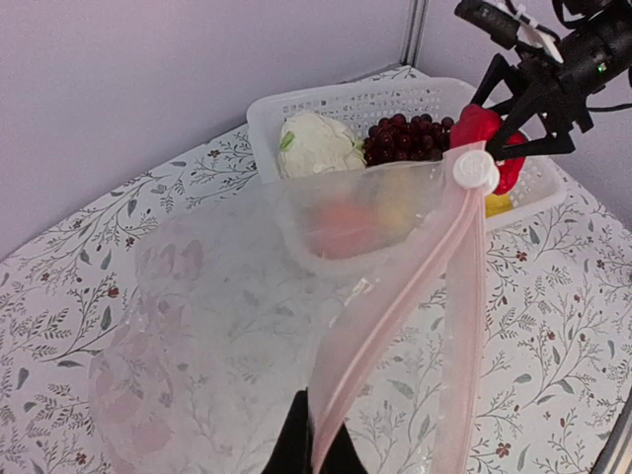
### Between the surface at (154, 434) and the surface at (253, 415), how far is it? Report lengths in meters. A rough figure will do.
roughly 0.11 meters

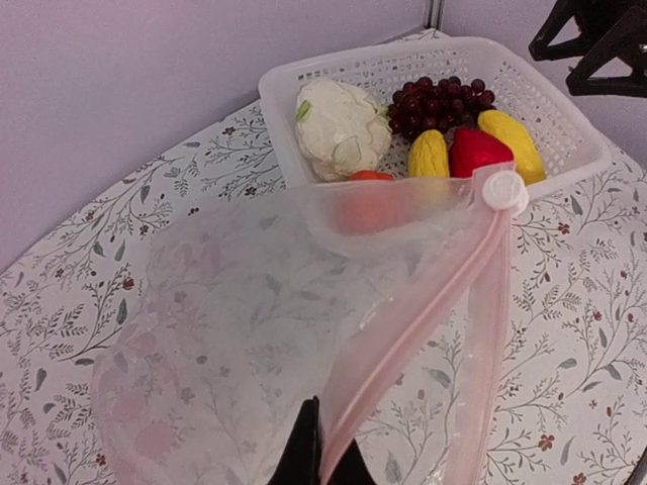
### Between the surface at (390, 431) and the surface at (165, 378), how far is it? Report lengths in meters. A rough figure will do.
roughly 0.22 meters

